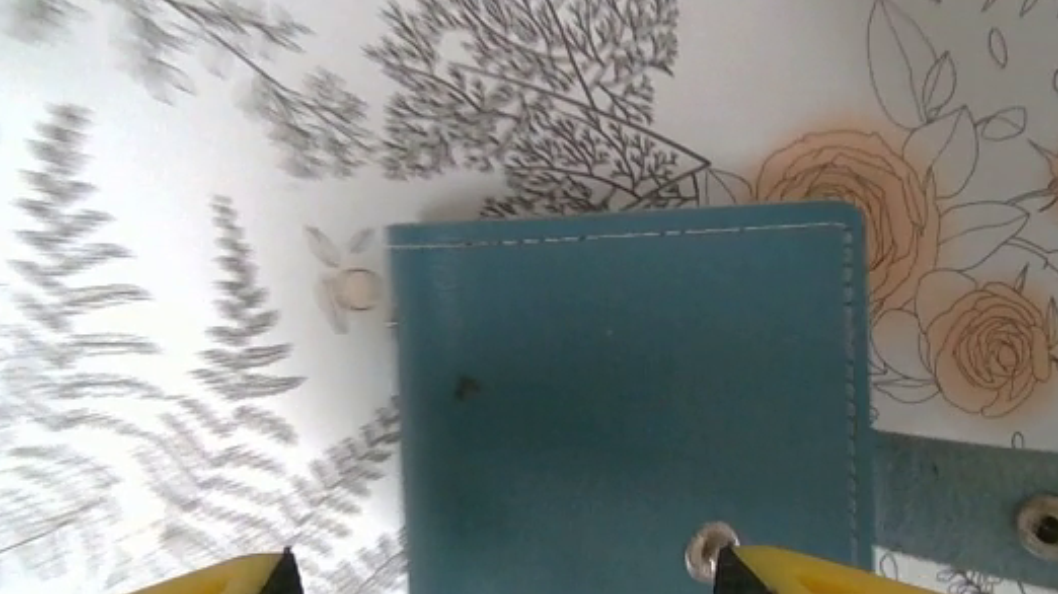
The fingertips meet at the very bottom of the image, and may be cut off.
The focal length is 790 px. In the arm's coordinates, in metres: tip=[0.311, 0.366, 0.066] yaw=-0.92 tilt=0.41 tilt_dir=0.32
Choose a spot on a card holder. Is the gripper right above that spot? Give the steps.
Card holder: pixel (629, 449)
Spot straight below the gripper: (483, 505)
Offset right in the image ≈ 0.023 m
Offset up in the image ≈ 0.009 m
Image right, in the arm's axes = (cos(yaw), sin(yaw)) = (cos(-0.92), sin(-0.92)) = (0.606, -0.796)
Image up, in the arm's axes = (-sin(yaw), cos(yaw)) = (0.796, 0.606)
Move = offset right × image right + offset up × image up = 0.023 × (0.606, -0.796) + 0.009 × (0.796, 0.606) = (0.021, -0.013) m
Goal = tip + move = (0.311, 0.366) + (0.021, -0.013) = (0.332, 0.353) m
Distance to move = √(0.021² + (-0.013)²) = 0.025 m
Lined up (within 0.02 m)? 0.025 ≥ 0.02, so no
